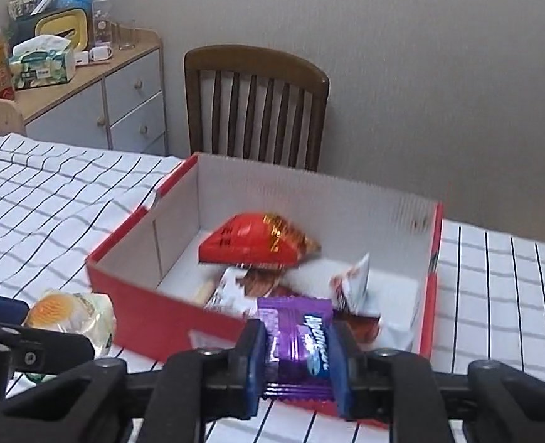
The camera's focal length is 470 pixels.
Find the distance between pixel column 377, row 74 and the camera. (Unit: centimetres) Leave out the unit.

114.6

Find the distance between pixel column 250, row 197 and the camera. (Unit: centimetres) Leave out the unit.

51.5

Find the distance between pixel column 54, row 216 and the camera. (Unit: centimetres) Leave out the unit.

57.7

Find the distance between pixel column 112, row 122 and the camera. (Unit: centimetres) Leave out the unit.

109.8

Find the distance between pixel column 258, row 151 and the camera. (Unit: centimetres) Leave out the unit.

132.1

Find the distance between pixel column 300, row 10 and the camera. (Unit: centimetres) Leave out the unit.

110.7

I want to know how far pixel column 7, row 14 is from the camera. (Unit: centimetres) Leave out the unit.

95.8

